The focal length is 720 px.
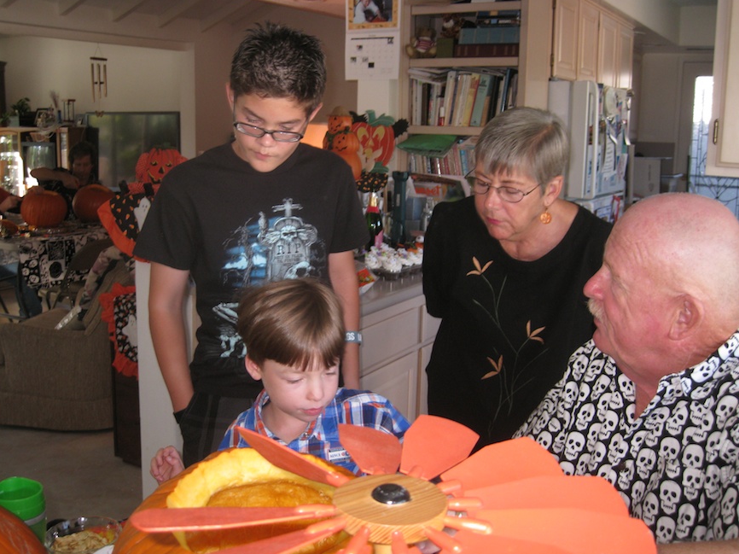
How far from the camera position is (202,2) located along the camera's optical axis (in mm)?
8731

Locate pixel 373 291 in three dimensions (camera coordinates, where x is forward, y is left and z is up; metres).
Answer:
(2.84, -0.02, -0.06)

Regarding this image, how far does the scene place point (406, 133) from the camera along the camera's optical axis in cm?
426

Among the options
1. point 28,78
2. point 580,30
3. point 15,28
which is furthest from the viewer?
point 28,78

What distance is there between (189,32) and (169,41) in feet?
1.00

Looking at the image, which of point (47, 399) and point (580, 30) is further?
point (580, 30)

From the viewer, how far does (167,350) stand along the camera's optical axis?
60.9 inches

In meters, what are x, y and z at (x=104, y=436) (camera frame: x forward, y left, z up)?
(3.95, 1.45, -0.87)

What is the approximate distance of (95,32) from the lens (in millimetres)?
8063

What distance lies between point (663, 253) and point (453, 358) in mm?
939

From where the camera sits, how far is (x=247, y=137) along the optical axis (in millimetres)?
1424

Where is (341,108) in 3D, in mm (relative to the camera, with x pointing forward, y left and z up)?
(3384, 129, 784)

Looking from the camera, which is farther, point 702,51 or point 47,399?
point 702,51

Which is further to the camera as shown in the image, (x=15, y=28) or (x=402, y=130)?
(x=15, y=28)

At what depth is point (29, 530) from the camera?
968 mm

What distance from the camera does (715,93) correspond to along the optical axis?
1.89 m

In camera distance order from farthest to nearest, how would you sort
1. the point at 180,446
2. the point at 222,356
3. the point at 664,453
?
1. the point at 180,446
2. the point at 222,356
3. the point at 664,453

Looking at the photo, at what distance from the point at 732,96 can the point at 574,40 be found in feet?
9.80

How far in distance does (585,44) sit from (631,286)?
14.3ft

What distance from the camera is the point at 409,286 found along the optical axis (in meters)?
2.96

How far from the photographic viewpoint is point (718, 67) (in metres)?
1.87

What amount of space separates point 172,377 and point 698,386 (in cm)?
103

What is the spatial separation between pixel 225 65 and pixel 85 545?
9.45m
